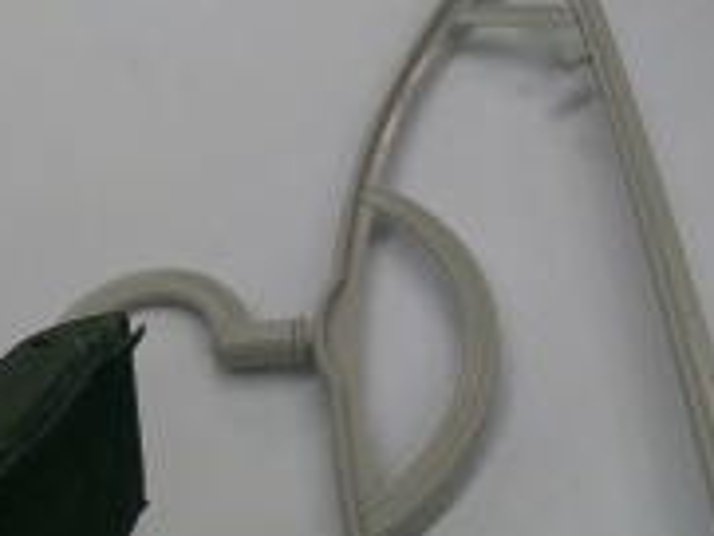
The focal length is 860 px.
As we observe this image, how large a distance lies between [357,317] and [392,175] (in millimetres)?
68

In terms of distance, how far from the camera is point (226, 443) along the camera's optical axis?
0.236 meters

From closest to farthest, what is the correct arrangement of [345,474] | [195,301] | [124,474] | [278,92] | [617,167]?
[124,474] < [345,474] < [195,301] < [617,167] < [278,92]

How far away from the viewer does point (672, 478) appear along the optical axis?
0.721ft

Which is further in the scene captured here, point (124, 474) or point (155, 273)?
point (155, 273)

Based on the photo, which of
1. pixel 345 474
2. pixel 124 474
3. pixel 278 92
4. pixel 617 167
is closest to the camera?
pixel 124 474

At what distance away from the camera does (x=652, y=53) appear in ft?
1.113

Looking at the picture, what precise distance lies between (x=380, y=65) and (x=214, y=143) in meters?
0.076

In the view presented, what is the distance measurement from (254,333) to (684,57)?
0.208 m

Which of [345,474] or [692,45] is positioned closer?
[345,474]

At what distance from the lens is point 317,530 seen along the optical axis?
0.217m

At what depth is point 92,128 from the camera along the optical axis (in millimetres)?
330

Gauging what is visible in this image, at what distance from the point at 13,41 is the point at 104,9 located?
4.1 centimetres

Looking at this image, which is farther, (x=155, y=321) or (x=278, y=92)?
(x=278, y=92)

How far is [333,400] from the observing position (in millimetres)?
235

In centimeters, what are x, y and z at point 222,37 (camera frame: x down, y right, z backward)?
(-9.6, -5.6, -36.4)

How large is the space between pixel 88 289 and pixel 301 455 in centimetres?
9.5

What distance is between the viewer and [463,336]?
0.248 m

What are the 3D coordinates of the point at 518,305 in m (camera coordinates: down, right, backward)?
(0.012, 0.050, -0.261)

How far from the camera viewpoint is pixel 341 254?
26.6 cm

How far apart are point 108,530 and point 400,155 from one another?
23.5 cm

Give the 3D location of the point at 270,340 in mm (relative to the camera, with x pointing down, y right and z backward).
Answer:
(21, -25, -246)

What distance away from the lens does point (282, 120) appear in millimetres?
326
